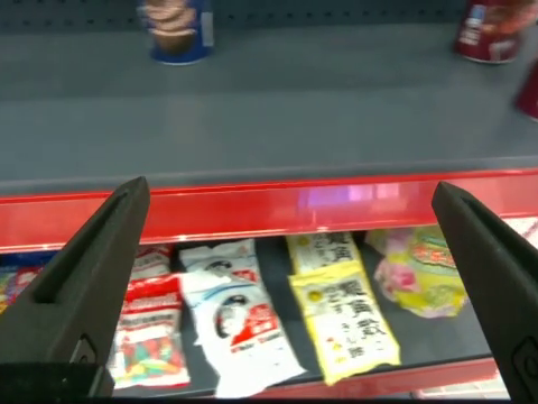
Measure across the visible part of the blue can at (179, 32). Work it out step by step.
Real span ≈ 5.5 cm
Edge pixels: (150, 32), (212, 32)
Apparent span = 212 - 150 = 62 px
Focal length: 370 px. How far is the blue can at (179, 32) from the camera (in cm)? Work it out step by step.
Depth = focal length * real span / apparent span = 370 * 5.5 / 62 = 32.8 cm
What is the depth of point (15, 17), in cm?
38.5
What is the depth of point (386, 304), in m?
0.559
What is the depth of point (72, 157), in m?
0.242
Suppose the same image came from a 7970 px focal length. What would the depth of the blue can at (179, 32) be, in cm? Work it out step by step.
Depth = focal length * real span / apparent span = 7970 * 5.5 / 62 = 707.0 cm
